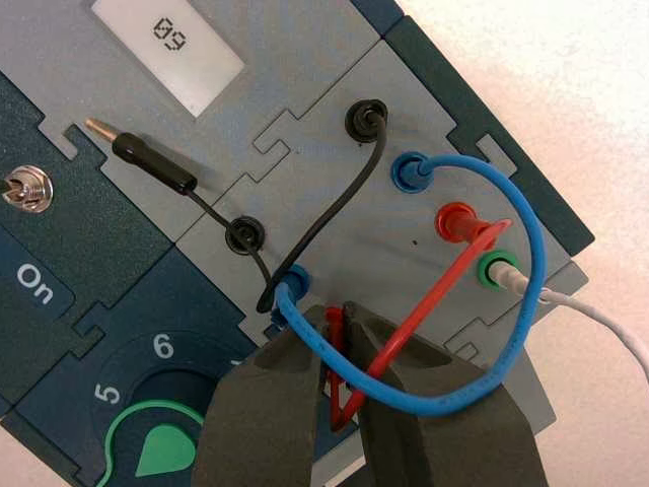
Q1. Depth estimate for the spot at x=8, y=460, please.
A) 27.8 cm B) 2.7 cm C) 5.9 cm D) 12.8 cm
A1. A

Q2. The spot at x=599, y=411 is further than the spot at x=415, y=51 by how much?
A) 12.2 cm B) 7.9 cm
A2. A

Q3. I need the actual distance from the spot at x=99, y=252 to the spot at x=8, y=460, not the on-screen one.
A) 100.6 cm B) 47.7 cm C) 212.0 cm D) 22.6 cm
A3. D

Q4. What's the length of the vector from the spot at x=118, y=384 to the spot at x=599, y=411?
A) 16.4 cm B) 26.7 cm
A4. B

Q5. does the spot at x=118, y=384 sit closer to the lens than the spot at x=304, y=29 does
A) No B) Yes
A5. A

Q6. Please tell me the depth of the spot at x=99, y=252 as seen from the camera.
A) 15.5 cm B) 7.7 cm
A6. A

Q7. distance camera the spot at x=257, y=131
A) 14.6 cm B) 5.9 cm C) 9.3 cm
A7. A

